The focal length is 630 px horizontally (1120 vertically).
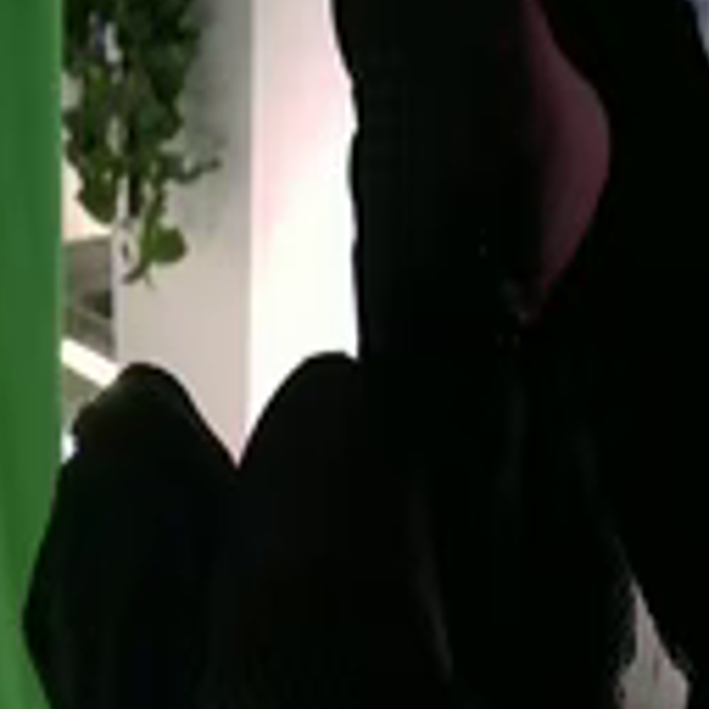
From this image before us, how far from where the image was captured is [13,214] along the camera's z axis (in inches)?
48.32

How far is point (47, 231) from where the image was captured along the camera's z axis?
4.198 feet

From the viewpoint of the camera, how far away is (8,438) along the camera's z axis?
124.2 centimetres

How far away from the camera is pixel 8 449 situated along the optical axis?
4.077ft

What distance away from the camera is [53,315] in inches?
51.16
